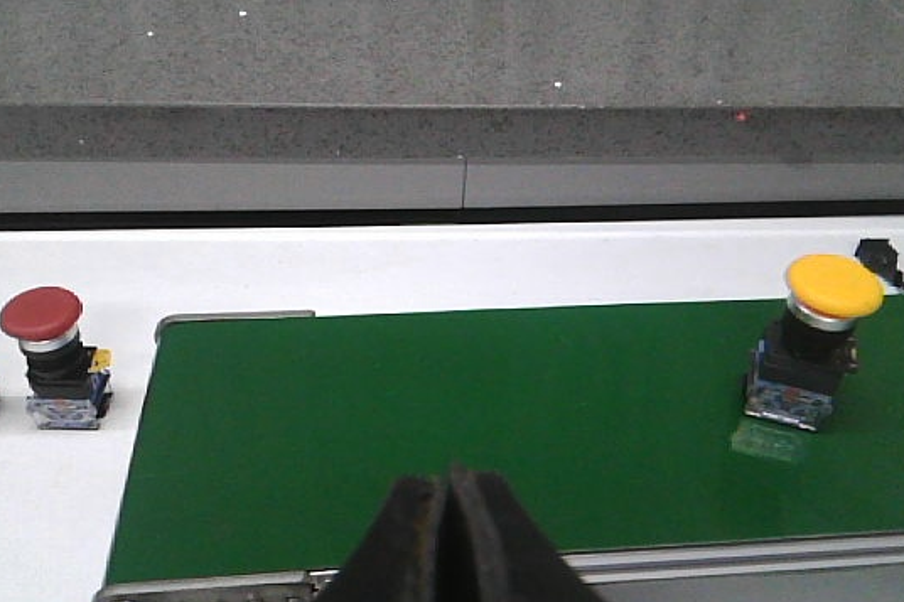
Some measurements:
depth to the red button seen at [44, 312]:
16.2 inches.
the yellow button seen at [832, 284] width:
1.5 inches.
